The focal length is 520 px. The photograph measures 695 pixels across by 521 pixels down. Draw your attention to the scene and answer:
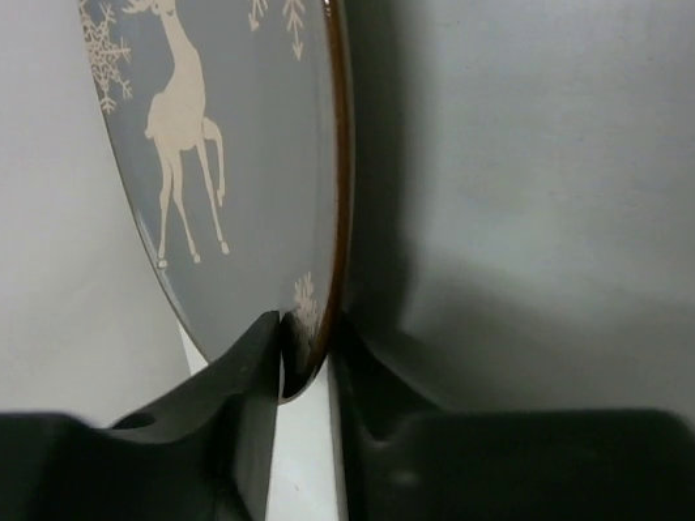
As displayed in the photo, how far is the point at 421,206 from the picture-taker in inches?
3.86

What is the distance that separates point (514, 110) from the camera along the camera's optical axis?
7.5 cm

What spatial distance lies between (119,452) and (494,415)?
0.03 m

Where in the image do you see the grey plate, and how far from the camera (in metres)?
[230, 107], 0.147 metres

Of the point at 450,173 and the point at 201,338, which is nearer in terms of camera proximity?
the point at 450,173

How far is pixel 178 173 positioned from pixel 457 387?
0.14 meters

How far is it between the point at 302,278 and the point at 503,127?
0.07m

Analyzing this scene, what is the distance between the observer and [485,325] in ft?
0.31

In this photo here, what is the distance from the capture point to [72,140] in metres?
0.33

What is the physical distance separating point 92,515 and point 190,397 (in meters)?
0.05

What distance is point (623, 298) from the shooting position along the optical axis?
7.0 centimetres

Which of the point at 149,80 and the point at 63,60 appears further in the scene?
the point at 63,60

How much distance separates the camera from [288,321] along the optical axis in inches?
5.80

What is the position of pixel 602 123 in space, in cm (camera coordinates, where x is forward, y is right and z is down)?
(6.5, 3.2, -1.7)

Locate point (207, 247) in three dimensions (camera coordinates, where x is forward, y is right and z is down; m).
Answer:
(0.193, -0.053, -0.005)

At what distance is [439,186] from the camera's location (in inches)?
3.62

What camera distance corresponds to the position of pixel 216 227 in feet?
0.59

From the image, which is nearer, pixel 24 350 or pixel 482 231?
pixel 482 231
